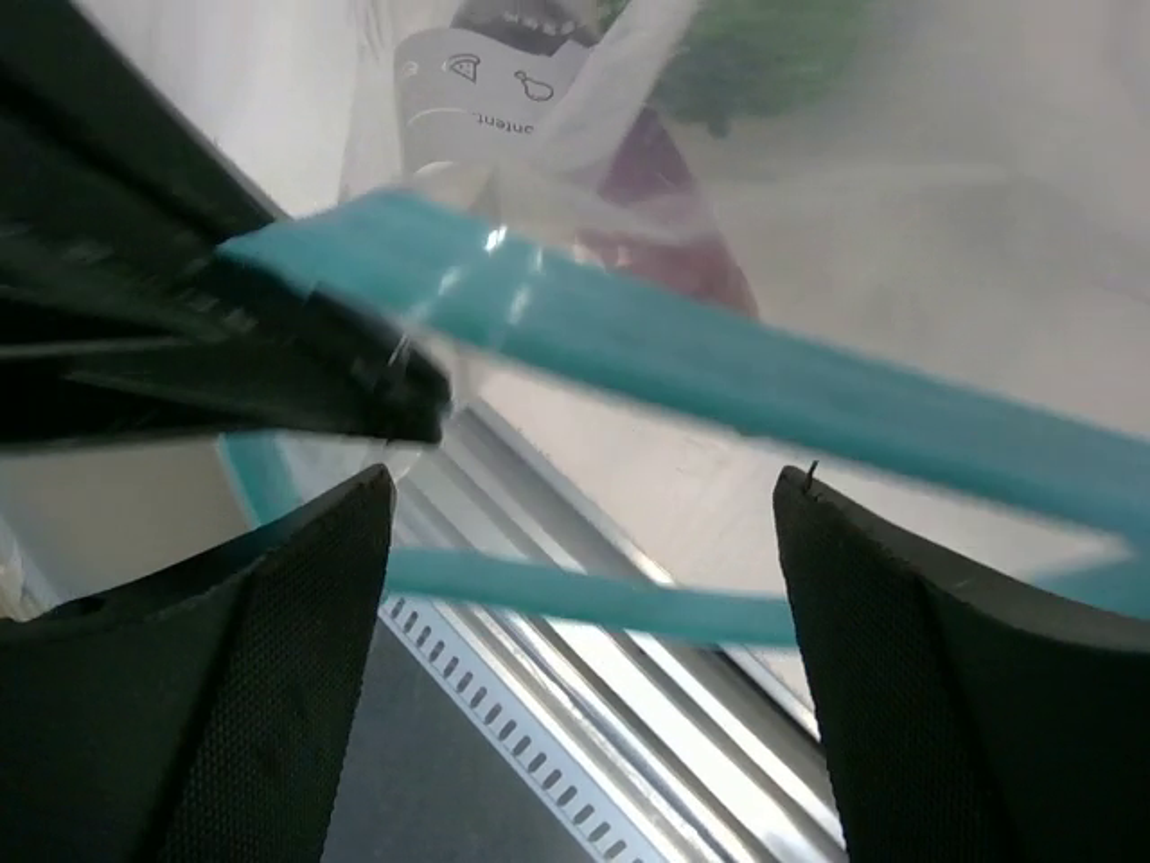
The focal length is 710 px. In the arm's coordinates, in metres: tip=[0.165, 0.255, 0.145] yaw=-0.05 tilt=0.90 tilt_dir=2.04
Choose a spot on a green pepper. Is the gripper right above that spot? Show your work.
Green pepper: pixel (755, 45)
Going straight down, the gripper lands at: (773, 435)
Gap right in the image ≈ -0.008 m
Gap up in the image ≈ 0.137 m
Image right, in the arm's axes = (cos(yaw), sin(yaw)) = (cos(-0.05), sin(-0.05)) = (0.999, -0.050)
Image up, in the arm's axes = (-sin(yaw), cos(yaw)) = (0.050, 0.999)
Move = gap right × image right + gap up × image up = -0.008 × (0.999, -0.050) + 0.137 × (0.050, 0.999) = (-0.001, 0.137) m
New position = tip + move = (0.165, 0.255) + (-0.001, 0.137) = (0.164, 0.392) m
Length of the move = √((-0.001)² + 0.137²) = 0.137 m
Lined up (within 0.02 m)? 0.137 ≥ 0.02, so no
